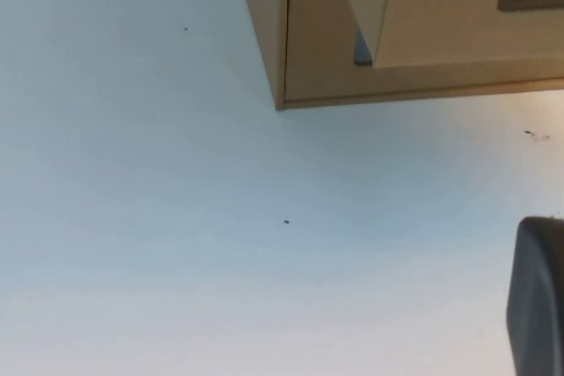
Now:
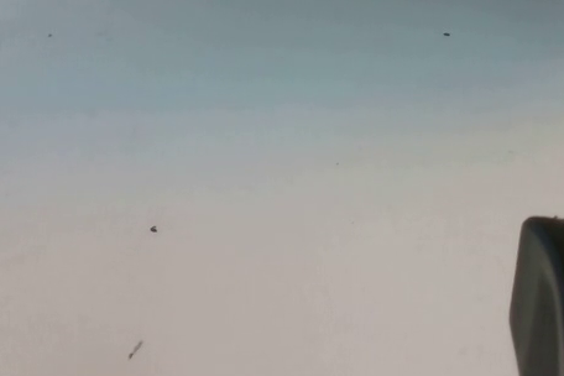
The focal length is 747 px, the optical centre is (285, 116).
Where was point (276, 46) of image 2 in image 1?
[139, 224]
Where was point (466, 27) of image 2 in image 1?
[304, 212]
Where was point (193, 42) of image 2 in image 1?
[63, 217]
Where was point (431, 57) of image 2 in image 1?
[272, 241]
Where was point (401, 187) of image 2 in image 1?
[237, 374]
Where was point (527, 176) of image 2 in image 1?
[341, 364]
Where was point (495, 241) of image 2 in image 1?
out of view
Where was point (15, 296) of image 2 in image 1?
out of view
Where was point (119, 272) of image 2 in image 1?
out of view
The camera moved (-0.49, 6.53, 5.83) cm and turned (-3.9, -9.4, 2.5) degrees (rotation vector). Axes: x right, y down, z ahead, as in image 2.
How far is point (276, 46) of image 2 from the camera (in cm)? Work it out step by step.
Same point in image 1: (139, 224)
Lens distortion: small
With the camera's turn undone = (139, 224) rotated by (3.9, 9.4, -2.5) degrees = (268, 174)
Disparity in y = 174 - 46 = 128 px
Pixels from centre = 174 - 116 = 58 px
Depth = (focal length · move down - pixels from centre · move ahead) / disparity = (747 · 6.53 - 58 · 5.83) / 128 = (4877.91 - 338.14) / 128 = 4539.77 / 128 = 35.5 cm
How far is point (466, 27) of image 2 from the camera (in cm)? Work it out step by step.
Same point in image 1: (304, 212)
Lens distortion: small
With the camera's turn undone = (304, 212) rotated by (3.9, 9.4, -2.5) degrees = (431, 158)
Disparity in y = 158 - 27 = 131 px
Pixels from centre = 158 - 116 = 42 px
Depth = (focal length · move down - pixels from centre · move ahead) / disparity = (747 · 6.53 - 42 · 5.83) / 131 = (4877.91 - 244.86) / 131 = 4633.05 / 131 = 35.4 cm
